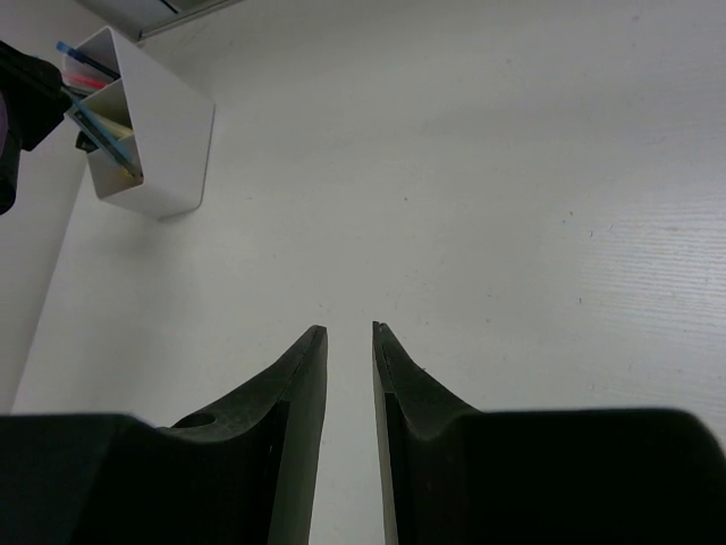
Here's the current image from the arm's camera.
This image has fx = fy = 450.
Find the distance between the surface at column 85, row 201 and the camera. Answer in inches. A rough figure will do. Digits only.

26

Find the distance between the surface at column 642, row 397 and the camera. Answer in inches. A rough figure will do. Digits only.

10

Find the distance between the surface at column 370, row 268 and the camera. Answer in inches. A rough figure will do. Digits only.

15

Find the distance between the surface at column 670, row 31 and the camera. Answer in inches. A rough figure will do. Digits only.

11

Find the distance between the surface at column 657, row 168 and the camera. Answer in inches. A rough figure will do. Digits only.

11

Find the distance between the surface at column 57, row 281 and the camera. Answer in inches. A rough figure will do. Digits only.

26

